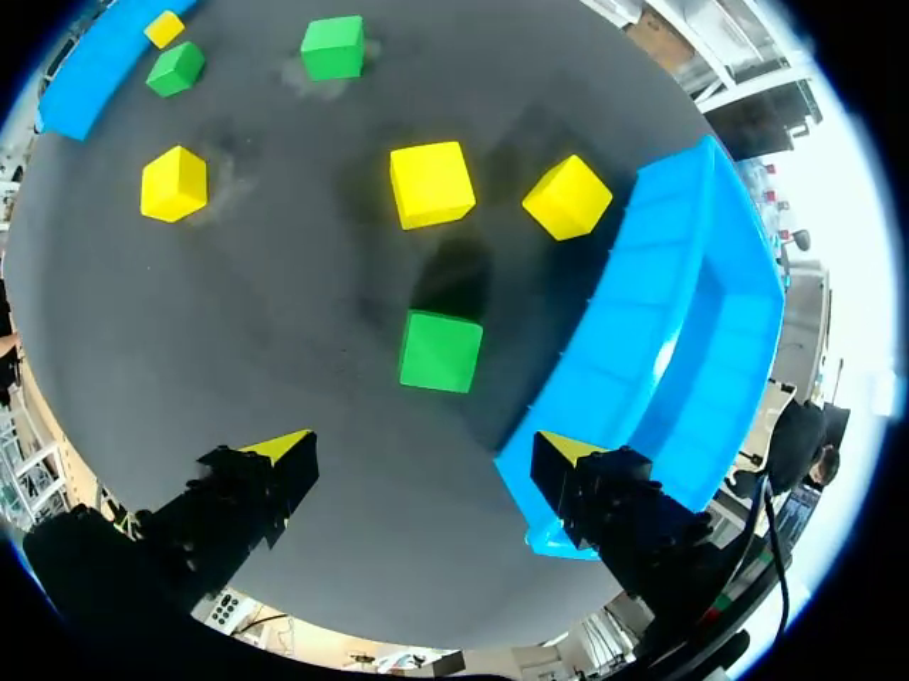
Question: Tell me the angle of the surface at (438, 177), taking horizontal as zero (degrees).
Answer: 2

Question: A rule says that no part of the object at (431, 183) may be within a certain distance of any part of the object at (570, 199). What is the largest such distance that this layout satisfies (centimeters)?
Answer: 3.3

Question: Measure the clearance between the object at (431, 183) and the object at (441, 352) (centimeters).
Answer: 3.5

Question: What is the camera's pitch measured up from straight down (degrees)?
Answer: 14

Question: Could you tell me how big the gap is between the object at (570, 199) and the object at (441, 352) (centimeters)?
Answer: 6.3

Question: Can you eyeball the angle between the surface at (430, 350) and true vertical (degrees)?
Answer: 89

